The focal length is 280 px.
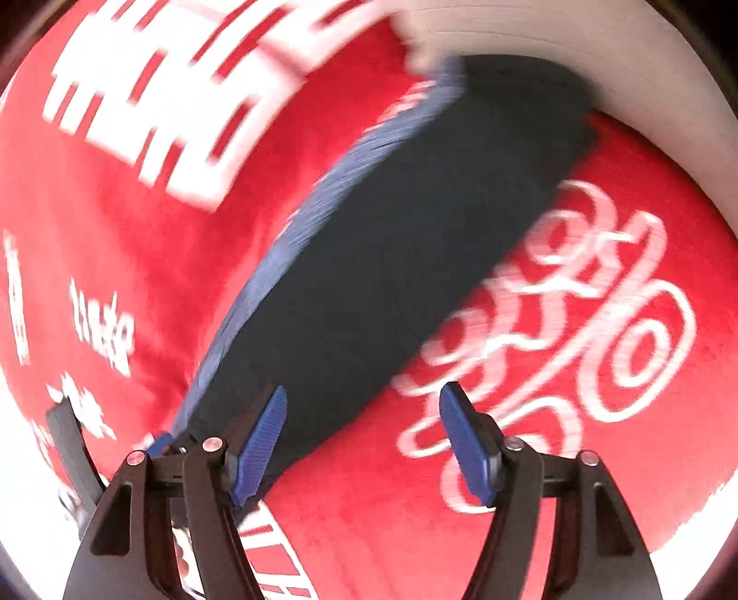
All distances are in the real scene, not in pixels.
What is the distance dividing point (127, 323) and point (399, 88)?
1.489 ft

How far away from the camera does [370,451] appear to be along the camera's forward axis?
6.66 inches

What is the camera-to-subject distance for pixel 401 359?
0.168 m

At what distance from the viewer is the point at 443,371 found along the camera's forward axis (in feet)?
0.497

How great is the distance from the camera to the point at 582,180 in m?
0.115

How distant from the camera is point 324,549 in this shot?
17.5 centimetres

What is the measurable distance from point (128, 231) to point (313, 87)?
0.251 m

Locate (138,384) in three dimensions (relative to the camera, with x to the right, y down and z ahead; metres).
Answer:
(-0.408, 0.130, 0.386)

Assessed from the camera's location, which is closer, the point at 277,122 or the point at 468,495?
the point at 468,495

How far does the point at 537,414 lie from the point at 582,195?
0.124 m

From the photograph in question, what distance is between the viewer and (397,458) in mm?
157

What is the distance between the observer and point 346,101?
232 mm

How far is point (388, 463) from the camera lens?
159 millimetres

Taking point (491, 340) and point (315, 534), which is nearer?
point (491, 340)

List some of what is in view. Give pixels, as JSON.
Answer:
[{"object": "pants", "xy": [392, 249]}]

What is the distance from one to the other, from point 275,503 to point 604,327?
0.949 feet

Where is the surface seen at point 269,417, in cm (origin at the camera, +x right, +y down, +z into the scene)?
(-3.4, 3.7, 9.4)
